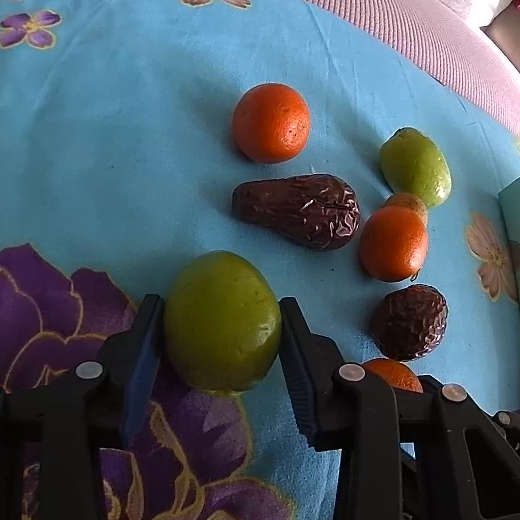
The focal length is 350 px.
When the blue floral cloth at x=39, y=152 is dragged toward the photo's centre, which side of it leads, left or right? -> Right.
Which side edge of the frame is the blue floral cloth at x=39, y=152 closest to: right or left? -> Left.
